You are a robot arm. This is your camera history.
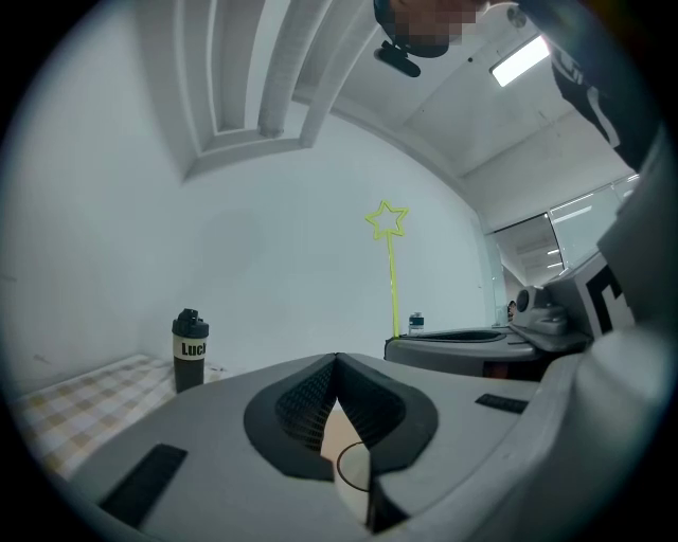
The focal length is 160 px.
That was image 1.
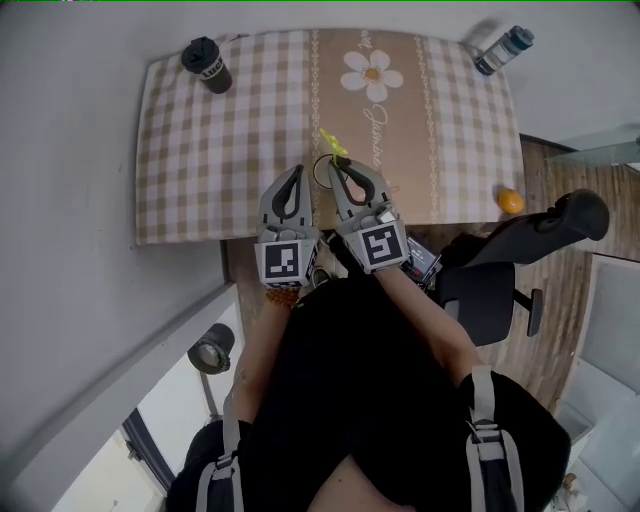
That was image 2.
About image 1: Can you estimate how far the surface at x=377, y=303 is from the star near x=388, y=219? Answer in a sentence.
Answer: From the star near x=388, y=219 to the surface at x=377, y=303 it is 50.2 centimeters.
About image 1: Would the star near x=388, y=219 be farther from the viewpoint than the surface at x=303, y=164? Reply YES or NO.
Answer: YES.
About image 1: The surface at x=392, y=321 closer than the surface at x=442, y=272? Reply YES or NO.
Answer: YES.
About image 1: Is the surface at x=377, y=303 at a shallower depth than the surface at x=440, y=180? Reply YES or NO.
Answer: YES.
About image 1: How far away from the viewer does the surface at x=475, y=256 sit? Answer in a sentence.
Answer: The surface at x=475, y=256 sits 141.7 centimeters from the camera.
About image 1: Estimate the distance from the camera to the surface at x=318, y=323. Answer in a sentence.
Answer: In camera coordinates, the surface at x=318, y=323 has a depth of 60.9 centimeters.
